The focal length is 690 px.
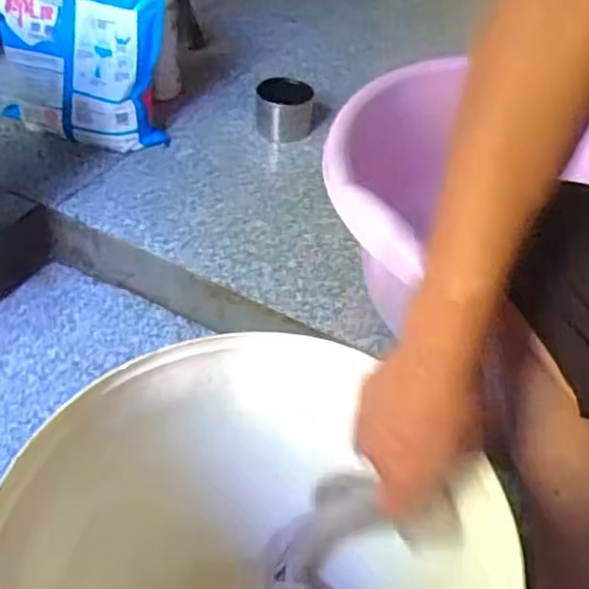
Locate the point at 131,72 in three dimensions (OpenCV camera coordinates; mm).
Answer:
(-235, -319, 990)

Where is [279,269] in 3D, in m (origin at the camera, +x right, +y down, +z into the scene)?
(-0.020, -0.035, 0.940)

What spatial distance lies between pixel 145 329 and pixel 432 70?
0.528 meters

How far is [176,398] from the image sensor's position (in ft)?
1.698

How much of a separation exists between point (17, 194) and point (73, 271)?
13.4 centimetres

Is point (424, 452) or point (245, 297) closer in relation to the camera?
point (424, 452)

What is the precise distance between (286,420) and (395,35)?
117.4cm

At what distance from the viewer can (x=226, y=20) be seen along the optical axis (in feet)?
4.526

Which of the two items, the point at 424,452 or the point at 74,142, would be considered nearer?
the point at 424,452

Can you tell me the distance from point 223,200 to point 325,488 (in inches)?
21.93

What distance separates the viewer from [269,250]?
960mm

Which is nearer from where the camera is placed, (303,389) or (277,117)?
(303,389)

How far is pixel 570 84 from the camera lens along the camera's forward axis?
0.302 m

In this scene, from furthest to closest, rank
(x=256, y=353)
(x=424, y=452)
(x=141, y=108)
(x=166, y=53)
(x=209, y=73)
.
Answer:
(x=209, y=73)
(x=166, y=53)
(x=141, y=108)
(x=256, y=353)
(x=424, y=452)

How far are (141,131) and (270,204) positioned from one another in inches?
9.29

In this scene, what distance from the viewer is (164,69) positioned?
46.18 inches

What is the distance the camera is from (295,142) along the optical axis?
44.50 inches

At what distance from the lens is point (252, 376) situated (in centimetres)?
52.0

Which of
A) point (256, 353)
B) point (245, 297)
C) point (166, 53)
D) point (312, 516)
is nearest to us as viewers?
point (256, 353)

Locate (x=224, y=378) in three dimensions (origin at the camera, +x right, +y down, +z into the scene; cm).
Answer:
(-5.1, 6.2, 51.7)

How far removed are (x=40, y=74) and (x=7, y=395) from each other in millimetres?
485

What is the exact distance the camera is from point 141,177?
105.4 centimetres

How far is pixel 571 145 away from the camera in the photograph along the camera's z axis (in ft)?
1.052
